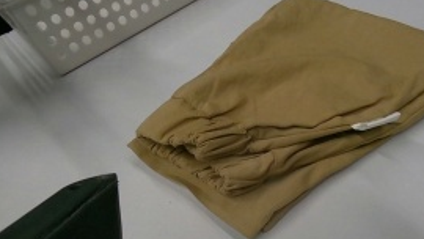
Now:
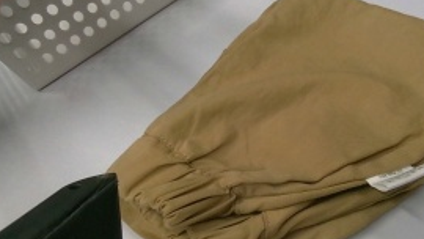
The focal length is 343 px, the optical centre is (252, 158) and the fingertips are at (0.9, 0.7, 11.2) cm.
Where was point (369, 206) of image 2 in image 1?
[353, 149]
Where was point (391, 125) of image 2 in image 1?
[369, 90]
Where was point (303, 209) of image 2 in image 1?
[303, 149]
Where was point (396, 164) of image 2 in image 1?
[373, 115]
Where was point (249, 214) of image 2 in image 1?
[260, 152]
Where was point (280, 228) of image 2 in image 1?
[285, 162]
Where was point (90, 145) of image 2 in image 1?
[115, 115]
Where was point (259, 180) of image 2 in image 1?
[270, 124]
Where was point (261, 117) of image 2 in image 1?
[267, 87]
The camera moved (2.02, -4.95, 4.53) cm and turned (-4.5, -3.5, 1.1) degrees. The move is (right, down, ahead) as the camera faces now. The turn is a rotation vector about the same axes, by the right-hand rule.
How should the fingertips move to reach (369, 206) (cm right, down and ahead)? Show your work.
Match in image 1: (353, 149)
Lens distortion: small
Corrected for the turn = (353, 149) rotated by (4.5, 3.5, -1.1) degrees = (376, 119)
Disparity in y = 119 - 206 = -87 px
Pixels from centre = 119 - 158 = -39 px
Depth = (focal length * move down - pixels from centre * move ahead) / disparity = (343 * (-4.95) - (-39) * 4.53) / (-87) = (-1697.85 - (-176.67)) / (-87) = -1521.18 / (-87) = 17.5 cm
Right of the camera = (x - centre x) * depth / focal length = (369 - 252) * 17.5 / 343 = 6.0 cm
Down from the camera = (y - centre y) * depth / focal length = (206 - 158) * 17.5 / 343 = 2.4 cm
From the fingertips = (right, down, depth) - fingertips = (6.0, 2.4, 17.5) - (0.9, 0.7, 11.2) = (5.1, 1.7, 6.3) cm
Between the fingers? no
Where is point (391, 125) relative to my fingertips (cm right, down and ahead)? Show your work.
Match in image 1: (369, 90)
Lens distortion: small
Corrected for the turn = (369, 90) rotated by (4.5, 3.5, -1.1) degrees = (394, 57)
Disparity in y = 57 - 125 = -68 px
Pixels from centre = 57 - 158 = -101 px
Depth = (focal length * move down - pixels from centre * move ahead) / disparity = (343 * (-4.95) - (-101) * 4.53) / (-68) = (-1697.85 - (-457.53)) / (-68) = -1240.32 / (-68) = 18.2 cm
Right of the camera = (x - centre x) * depth / focal length = (391 - 252) * 18.2 / 343 = 7.4 cm
Down from the camera = (y - centre y) * depth / focal length = (125 - 158) * 18.2 / 343 = -1.8 cm
From the fingertips = (right, down, depth) - fingertips = (7.4, -1.8, 18.2) - (0.9, 0.7, 11.2) = (6.5, -2.5, 7.0) cm
Between the fingers? no
